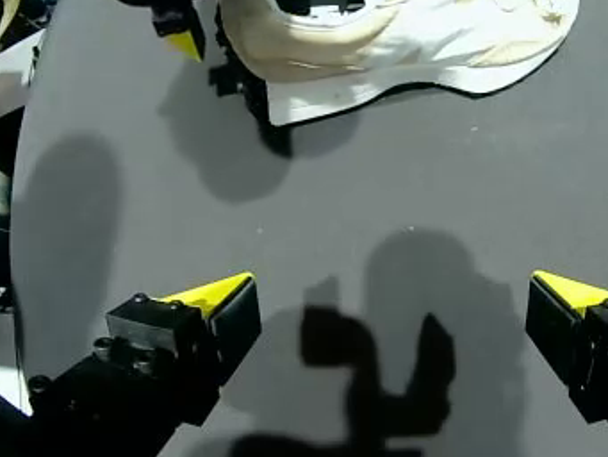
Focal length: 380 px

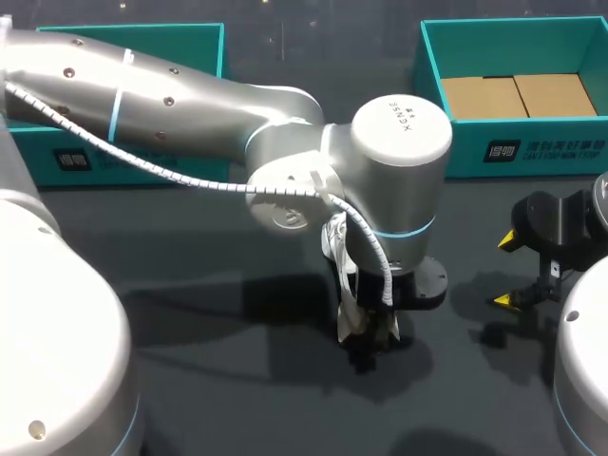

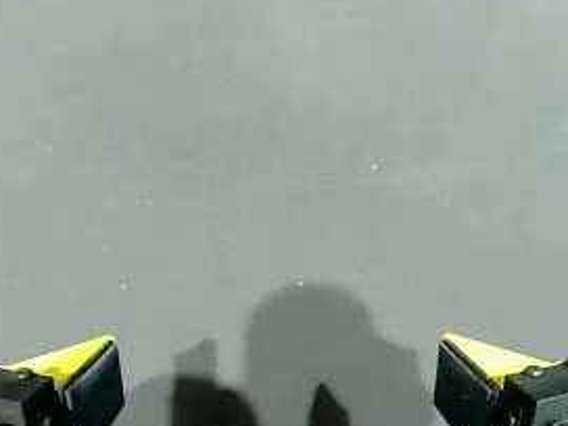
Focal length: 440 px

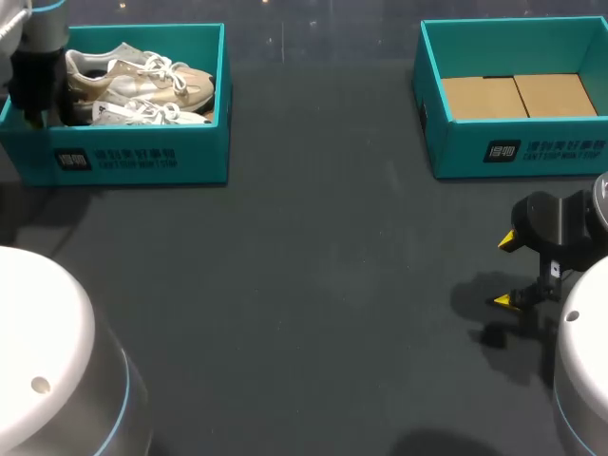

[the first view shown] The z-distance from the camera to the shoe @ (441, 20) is 19.3 cm.
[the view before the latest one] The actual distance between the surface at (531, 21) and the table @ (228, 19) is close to 28.8 cm.
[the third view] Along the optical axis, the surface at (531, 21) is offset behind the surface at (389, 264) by 9.8 cm.
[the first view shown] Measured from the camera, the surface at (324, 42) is 19.5 cm away.
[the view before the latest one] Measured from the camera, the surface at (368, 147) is 28.0 cm away.
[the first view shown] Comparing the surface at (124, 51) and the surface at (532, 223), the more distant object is the surface at (124, 51).
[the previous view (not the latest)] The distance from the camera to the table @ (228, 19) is 31.2 cm.
